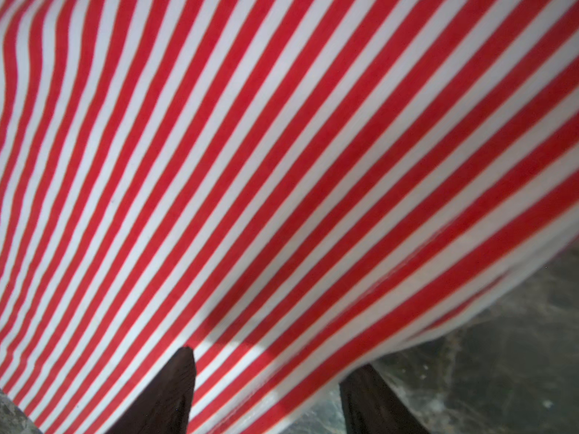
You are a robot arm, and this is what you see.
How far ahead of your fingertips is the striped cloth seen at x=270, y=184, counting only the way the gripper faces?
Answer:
0.023 m forward.
